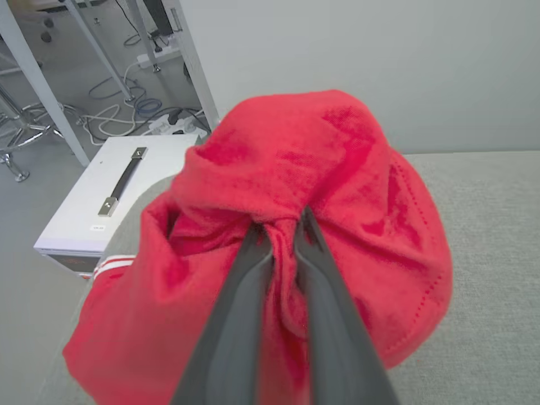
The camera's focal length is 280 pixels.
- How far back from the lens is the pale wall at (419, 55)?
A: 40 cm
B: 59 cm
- A
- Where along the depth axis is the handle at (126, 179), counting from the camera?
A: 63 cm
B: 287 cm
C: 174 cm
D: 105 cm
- A
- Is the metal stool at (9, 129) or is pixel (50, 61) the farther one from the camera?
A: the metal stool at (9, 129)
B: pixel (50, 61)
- B
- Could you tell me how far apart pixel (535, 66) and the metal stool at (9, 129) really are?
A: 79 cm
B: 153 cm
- B
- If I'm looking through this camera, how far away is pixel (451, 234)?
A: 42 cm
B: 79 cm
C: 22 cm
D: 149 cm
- C
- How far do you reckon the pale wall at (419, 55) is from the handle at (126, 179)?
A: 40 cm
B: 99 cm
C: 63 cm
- C
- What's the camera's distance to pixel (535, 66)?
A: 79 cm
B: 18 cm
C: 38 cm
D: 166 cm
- C
